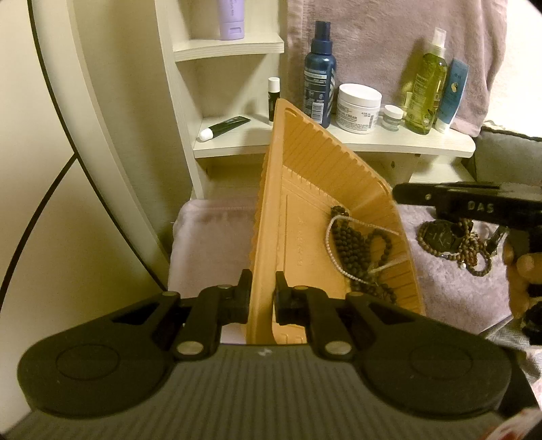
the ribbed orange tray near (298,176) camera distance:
32 cm
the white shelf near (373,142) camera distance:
32 cm
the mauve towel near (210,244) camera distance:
33 cm
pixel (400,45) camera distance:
28 cm
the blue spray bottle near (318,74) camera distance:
28 cm
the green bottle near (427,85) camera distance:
29 cm
